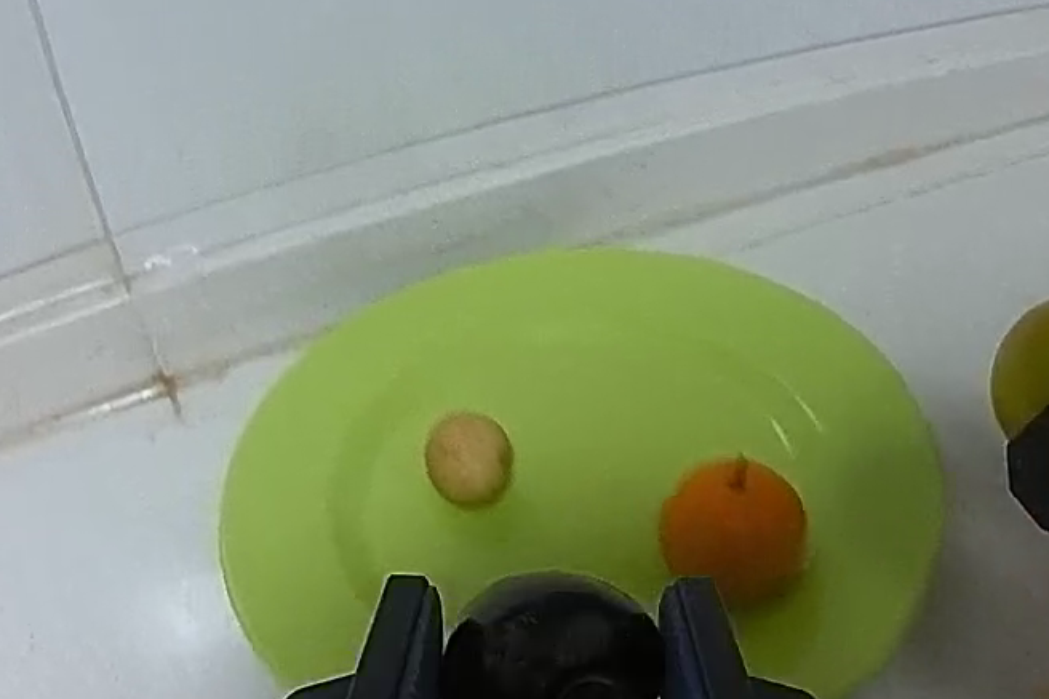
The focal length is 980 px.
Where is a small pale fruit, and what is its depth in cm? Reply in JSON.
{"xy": [469, 459], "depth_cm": 28.8}
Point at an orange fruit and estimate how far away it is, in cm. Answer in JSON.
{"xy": [733, 527], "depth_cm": 24.7}
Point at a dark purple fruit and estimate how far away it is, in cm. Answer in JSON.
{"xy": [549, 698], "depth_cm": 10.6}
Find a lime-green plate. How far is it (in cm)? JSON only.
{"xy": [817, 375], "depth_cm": 31.7}
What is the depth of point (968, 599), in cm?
26.0
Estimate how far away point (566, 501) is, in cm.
29.8
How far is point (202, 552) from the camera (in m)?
0.298
